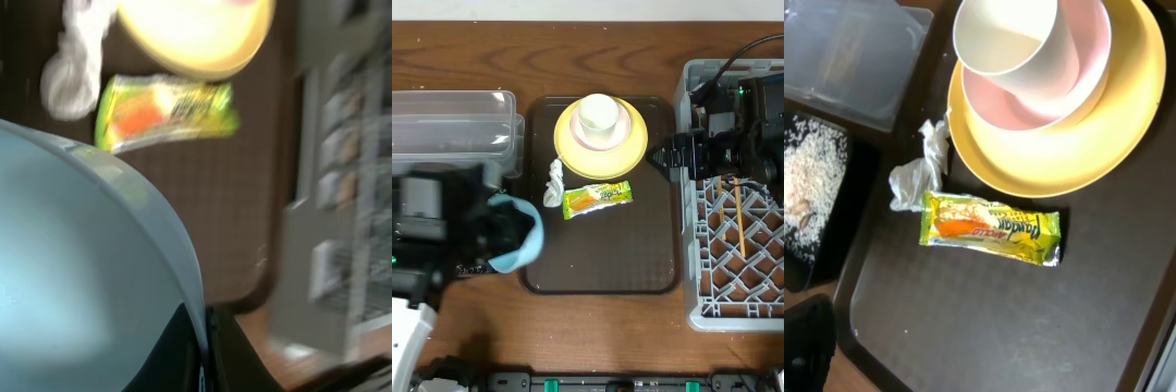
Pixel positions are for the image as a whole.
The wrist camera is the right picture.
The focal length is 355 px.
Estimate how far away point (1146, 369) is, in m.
0.235
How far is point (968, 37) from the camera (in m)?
0.236
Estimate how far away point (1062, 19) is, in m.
0.210
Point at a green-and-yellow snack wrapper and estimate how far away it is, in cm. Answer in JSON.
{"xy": [990, 228], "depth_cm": 30.3}
